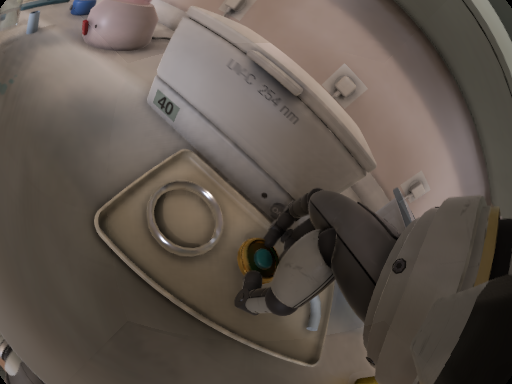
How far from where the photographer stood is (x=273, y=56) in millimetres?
125

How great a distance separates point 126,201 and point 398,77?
20.55 inches

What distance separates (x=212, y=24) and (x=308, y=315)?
299 mm

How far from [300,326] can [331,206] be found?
14.9 centimetres

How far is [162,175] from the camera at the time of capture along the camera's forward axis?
0.157 meters

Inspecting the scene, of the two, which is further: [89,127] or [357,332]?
[357,332]

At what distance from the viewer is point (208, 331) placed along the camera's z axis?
112 millimetres

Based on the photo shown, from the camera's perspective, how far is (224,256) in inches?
6.08

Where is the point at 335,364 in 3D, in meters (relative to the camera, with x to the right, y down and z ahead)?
(0.098, 0.212, 0.150)

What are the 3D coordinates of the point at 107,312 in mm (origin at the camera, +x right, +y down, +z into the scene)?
(-96, 78, 78)

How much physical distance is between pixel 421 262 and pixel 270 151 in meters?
0.154

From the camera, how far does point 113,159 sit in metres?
0.134

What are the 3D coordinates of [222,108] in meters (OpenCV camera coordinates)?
(-0.031, -0.077, 0.162)

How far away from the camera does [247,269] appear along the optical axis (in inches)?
4.89

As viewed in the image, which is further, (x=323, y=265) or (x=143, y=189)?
(x=143, y=189)

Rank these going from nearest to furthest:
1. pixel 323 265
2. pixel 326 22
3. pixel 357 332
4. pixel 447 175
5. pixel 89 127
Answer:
pixel 323 265, pixel 89 127, pixel 357 332, pixel 326 22, pixel 447 175

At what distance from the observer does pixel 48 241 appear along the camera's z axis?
0.070m

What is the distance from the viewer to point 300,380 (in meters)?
0.119

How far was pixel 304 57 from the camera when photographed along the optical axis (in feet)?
1.139

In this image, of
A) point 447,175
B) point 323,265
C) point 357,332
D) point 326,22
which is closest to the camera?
point 323,265

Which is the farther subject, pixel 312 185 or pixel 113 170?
pixel 312 185

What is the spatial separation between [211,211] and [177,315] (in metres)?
0.096

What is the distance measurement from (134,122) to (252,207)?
0.520 feet
